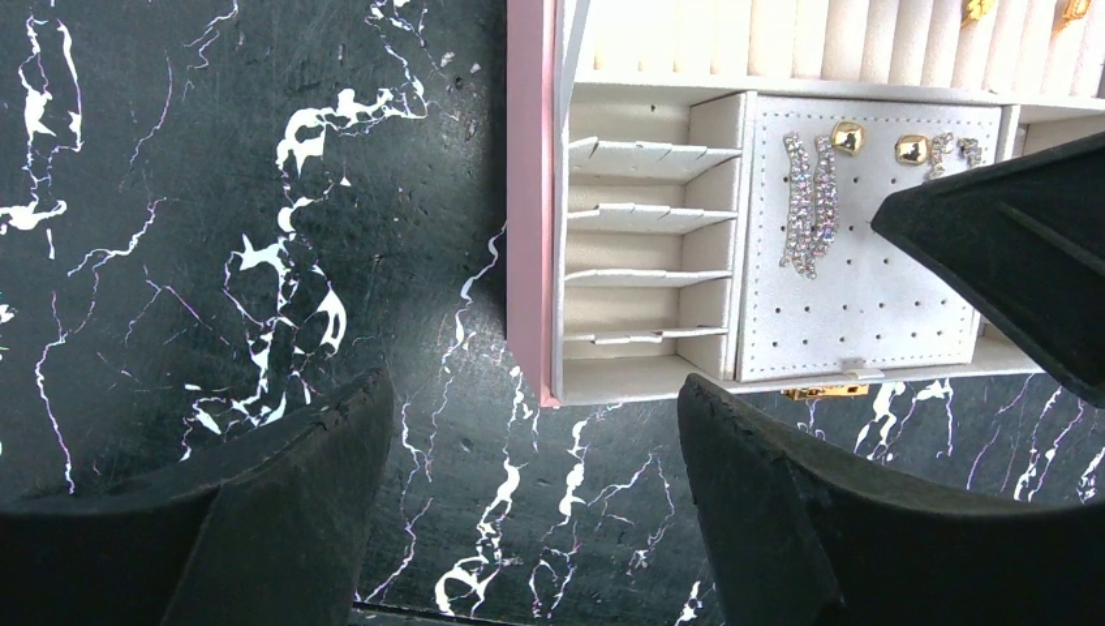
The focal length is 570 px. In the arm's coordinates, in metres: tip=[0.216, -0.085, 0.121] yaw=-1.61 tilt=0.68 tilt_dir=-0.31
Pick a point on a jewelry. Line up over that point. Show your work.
Jewelry: pixel (941, 142)
Going straight down, the gripper lands at: (485, 303)
Offset right in the image ~ 0.154 m
Offset up in the image ~ 0.067 m
Image right, in the arm's axes = (cos(yaw), sin(yaw)) = (cos(-1.61), sin(-1.61)) = (-0.039, -0.999)
Image up, in the arm's axes = (-sin(yaw), cos(yaw)) = (0.999, -0.039)
Move = offset right * image right + offset up * image up = 0.154 * (-0.039, -0.999) + 0.067 * (0.999, -0.039) = (0.061, -0.156) m
Goal = tip + move = (0.216, -0.085) + (0.061, -0.156) = (0.277, -0.241) m
Length of the move = sqrt(0.061**2 + (-0.156)**2) = 0.168 m
Lined up already (within 0.02 m)? 0.168 >= 0.02, so no
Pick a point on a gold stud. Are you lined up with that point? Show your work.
Gold stud: pixel (846, 131)
Going straight down, the gripper lands at: (485, 303)
Offset right in the image ~ 0.115 m
Offset up in the image ~ 0.070 m
Image right, in the arm's axes = (cos(yaw), sin(yaw)) = (cos(-1.61), sin(-1.61)) = (-0.039, -0.999)
Image up, in the arm's axes = (-sin(yaw), cos(yaw)) = (0.999, -0.039)
Move = offset right * image right + offset up * image up = 0.115 * (-0.039, -0.999) + 0.070 * (0.999, -0.039) = (0.065, -0.118) m
Goal = tip + move = (0.216, -0.085) + (0.065, -0.118) = (0.281, -0.203) m
Length of the move = sqrt(0.065**2 + (-0.118)**2) = 0.135 m
Lined up (within 0.02 m)? 0.135 >= 0.02, so no
